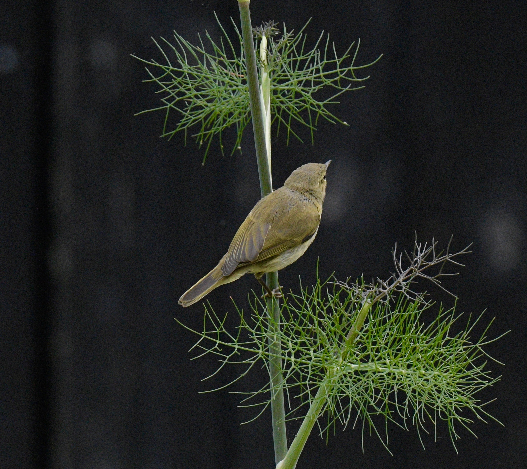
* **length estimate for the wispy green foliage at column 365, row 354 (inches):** 5.9
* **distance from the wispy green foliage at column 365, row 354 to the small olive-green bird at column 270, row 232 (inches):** 2.9
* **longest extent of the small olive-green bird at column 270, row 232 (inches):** 4.0
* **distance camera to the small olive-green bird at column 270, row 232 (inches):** 15.8
